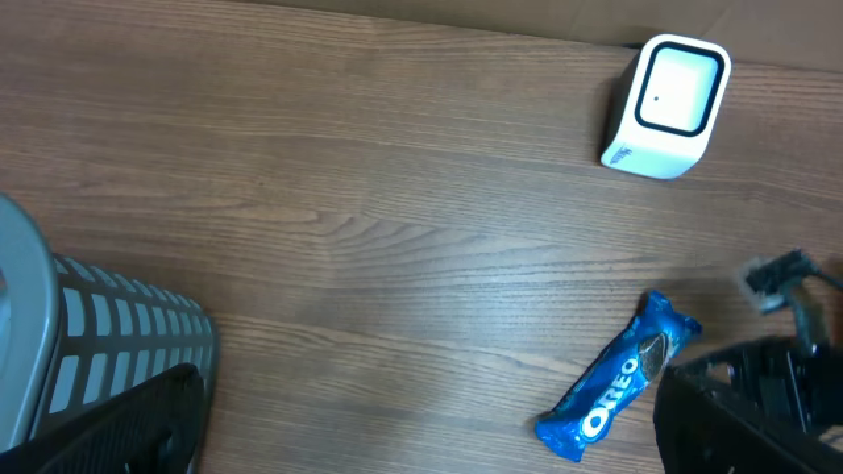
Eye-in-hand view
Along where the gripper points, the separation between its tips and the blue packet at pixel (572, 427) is 20.9 centimeters.
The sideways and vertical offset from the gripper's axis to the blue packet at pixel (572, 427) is 13.8 centimeters right and 26.1 centimeters down.
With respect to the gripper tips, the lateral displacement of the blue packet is 13.8 centimeters right.
